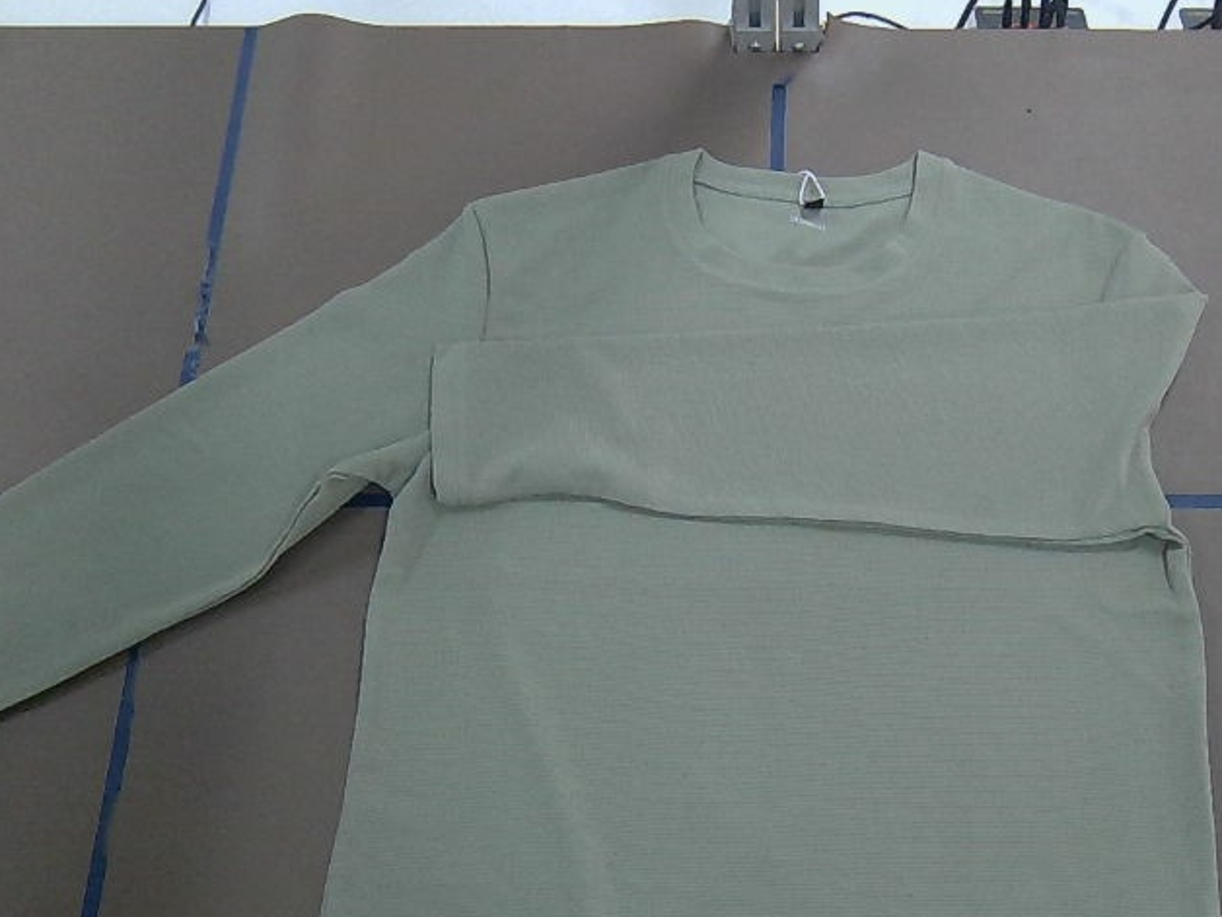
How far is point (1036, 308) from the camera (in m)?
0.948
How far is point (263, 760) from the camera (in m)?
0.831
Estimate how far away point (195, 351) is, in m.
0.935
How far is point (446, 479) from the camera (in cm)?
88.7
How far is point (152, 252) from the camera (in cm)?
96.9
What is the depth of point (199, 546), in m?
0.883
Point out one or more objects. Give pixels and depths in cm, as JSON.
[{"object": "aluminium frame post", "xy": [775, 10], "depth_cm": 98.9}]
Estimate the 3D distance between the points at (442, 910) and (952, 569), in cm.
37.9
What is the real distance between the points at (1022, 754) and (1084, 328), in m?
0.310
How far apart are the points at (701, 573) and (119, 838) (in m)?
0.387
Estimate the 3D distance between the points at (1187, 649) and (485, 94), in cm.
65.8
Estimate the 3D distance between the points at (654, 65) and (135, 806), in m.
0.644
